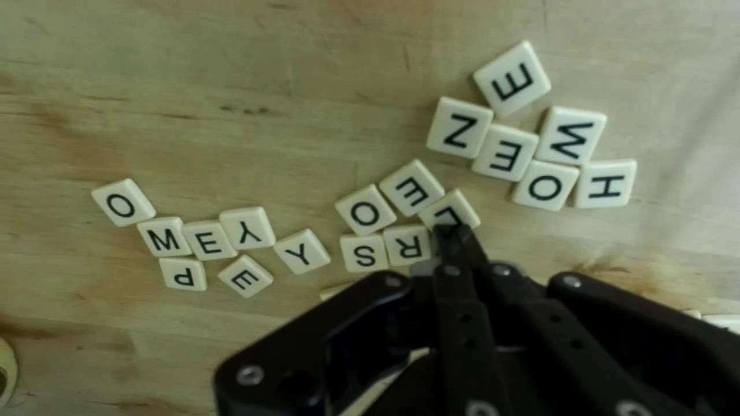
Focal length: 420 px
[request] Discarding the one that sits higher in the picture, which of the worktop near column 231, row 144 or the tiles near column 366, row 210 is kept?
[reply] The tiles
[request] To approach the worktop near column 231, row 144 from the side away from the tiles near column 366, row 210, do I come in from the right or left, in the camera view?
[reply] Left
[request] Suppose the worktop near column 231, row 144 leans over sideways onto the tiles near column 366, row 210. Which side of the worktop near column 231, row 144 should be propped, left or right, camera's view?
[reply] Right
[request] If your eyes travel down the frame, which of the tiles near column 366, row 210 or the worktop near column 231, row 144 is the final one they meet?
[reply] The tiles
